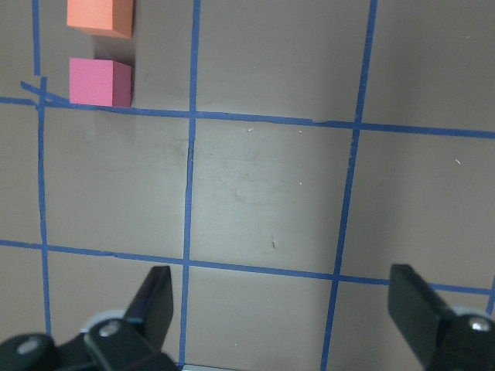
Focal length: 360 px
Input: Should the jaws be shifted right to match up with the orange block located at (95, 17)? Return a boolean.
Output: False
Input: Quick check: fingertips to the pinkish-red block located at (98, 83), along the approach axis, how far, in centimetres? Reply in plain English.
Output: The along-axis distance from the fingertips to the pinkish-red block located at (98, 83) works out to 34.5 cm.
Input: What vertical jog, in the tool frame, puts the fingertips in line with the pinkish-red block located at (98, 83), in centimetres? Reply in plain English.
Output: The TCP, moving up or down in the tool frame to center on the pinkish-red block located at (98, 83), needs to go 10.4 cm up.
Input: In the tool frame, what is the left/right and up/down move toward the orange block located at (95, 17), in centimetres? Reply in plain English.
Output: The alignment correction needed for the orange block located at (95, 17) in gripper coordinates is 22.2 cm left and 18.5 cm up.
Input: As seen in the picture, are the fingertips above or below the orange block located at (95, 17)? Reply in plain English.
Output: In the picture, the fingertips are below the orange block located at (95, 17).
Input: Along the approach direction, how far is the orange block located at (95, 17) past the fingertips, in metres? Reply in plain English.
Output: Counting only the direction the gripper points, the orange block located at (95, 17) is ahead of the jaw tips by 0.343 m.
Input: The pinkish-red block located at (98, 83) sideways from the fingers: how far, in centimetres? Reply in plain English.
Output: Seen from the wrist camera, the pinkish-red block located at (98, 83) is offset from the fingertips by 22.6 cm left.
